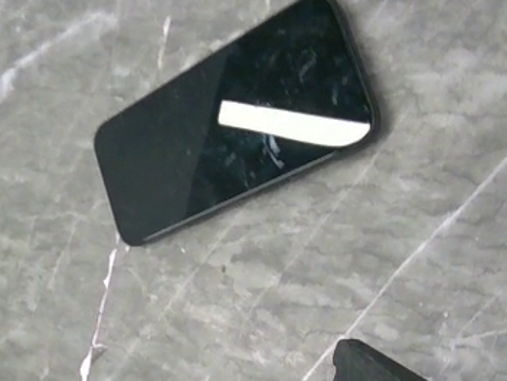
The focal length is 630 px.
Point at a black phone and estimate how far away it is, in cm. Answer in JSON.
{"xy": [265, 110], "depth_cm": 28.2}
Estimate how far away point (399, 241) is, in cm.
26.2
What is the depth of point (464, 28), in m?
0.242
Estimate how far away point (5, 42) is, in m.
0.387
